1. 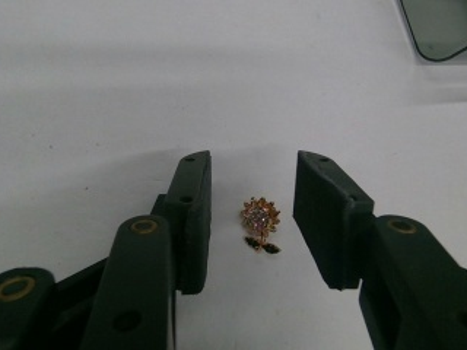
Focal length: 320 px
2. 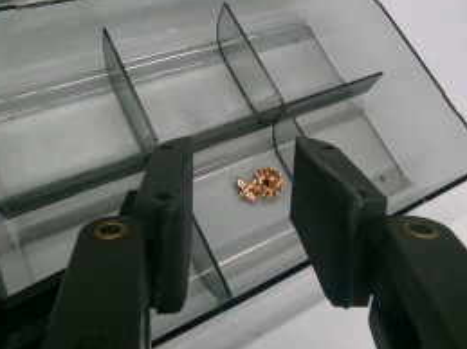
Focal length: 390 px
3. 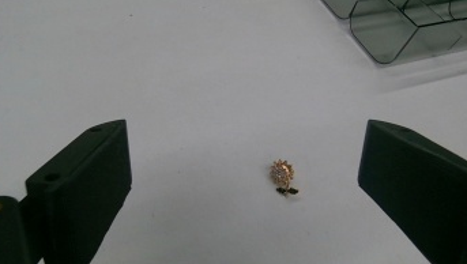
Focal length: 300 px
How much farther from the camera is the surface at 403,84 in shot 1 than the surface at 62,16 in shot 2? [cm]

2.7 cm

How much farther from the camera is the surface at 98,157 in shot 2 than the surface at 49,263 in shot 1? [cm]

6.6 cm

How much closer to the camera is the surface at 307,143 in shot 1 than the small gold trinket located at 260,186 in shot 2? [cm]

3.6 cm

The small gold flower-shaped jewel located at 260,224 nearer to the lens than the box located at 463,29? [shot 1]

Yes

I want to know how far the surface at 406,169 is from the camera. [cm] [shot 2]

20.1 cm

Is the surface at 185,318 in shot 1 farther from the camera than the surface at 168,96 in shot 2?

No

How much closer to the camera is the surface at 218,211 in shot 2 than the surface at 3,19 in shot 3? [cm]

6.6 cm

